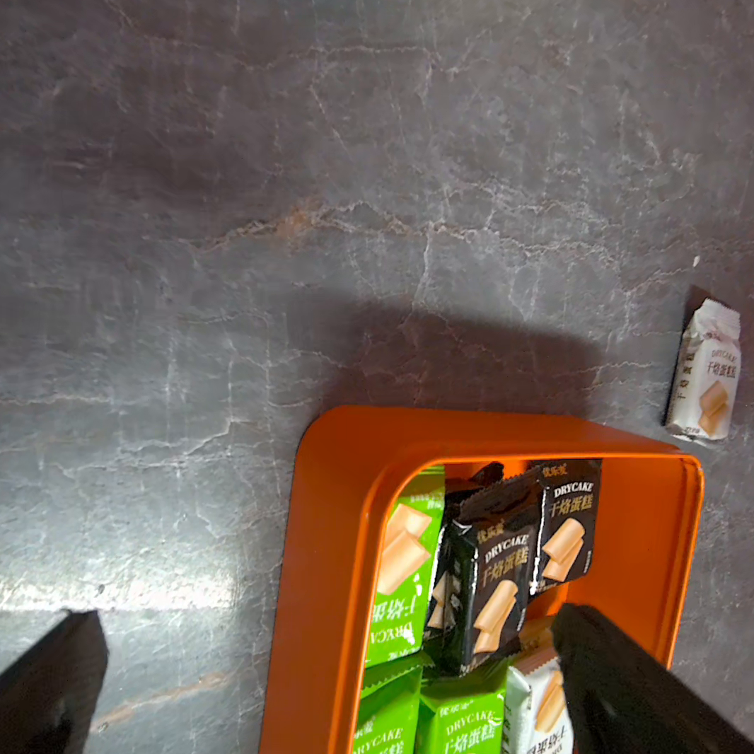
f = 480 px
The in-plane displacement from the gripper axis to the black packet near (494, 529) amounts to 6.6 cm to the right and 5.5 cm down.
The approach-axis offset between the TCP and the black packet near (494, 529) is 8.0 cm.
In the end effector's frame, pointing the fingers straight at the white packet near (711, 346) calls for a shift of 23.8 cm to the right and 3.8 cm down.
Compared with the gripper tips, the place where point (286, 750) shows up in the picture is lower.
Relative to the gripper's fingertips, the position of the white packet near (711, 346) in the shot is higher.
